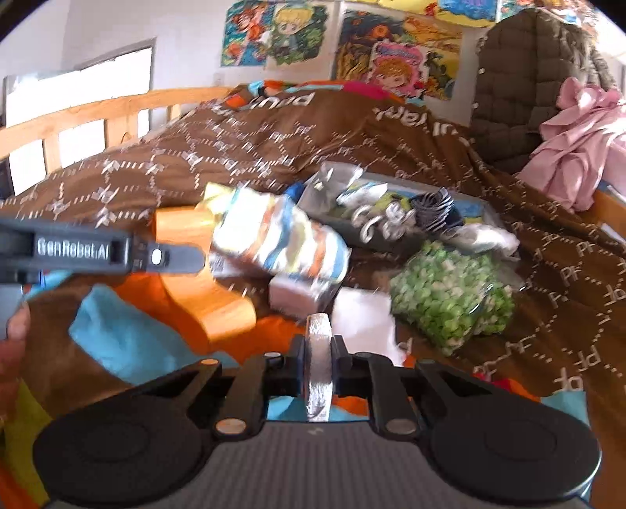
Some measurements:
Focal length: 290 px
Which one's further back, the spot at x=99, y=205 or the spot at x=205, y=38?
spot at x=205, y=38
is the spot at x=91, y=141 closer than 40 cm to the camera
No
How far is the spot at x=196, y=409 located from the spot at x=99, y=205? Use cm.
36.5
